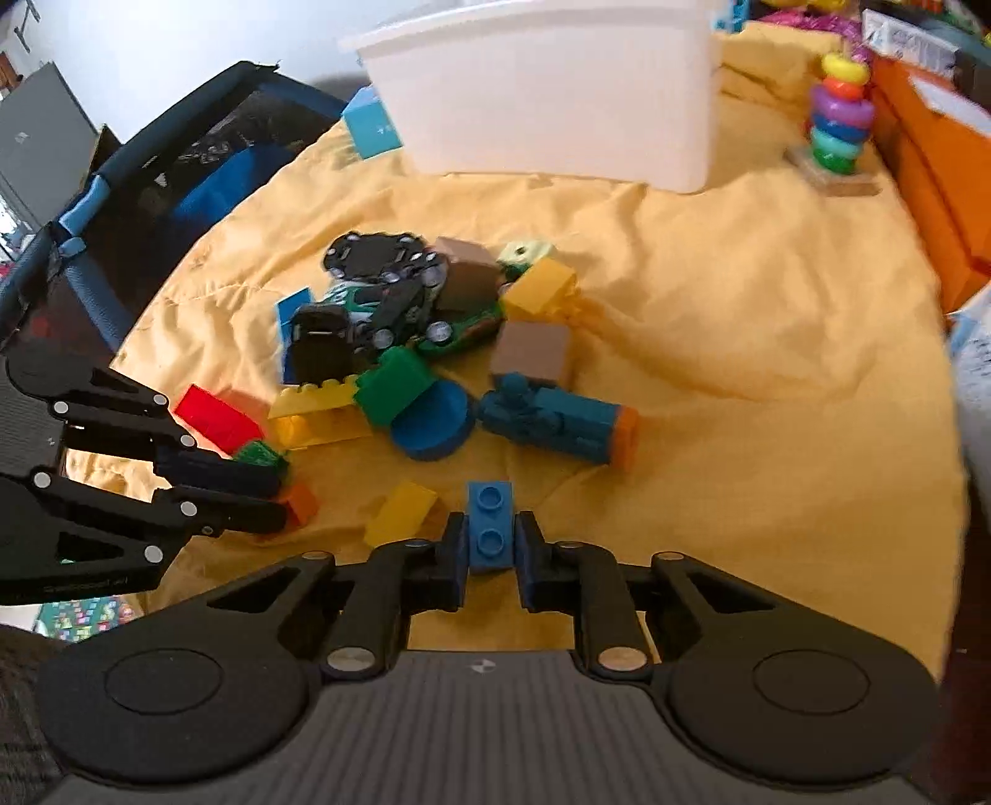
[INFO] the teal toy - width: 22 millimetres
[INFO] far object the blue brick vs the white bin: the white bin
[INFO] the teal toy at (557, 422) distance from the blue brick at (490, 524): 48 millimetres
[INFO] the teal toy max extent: 63 millimetres
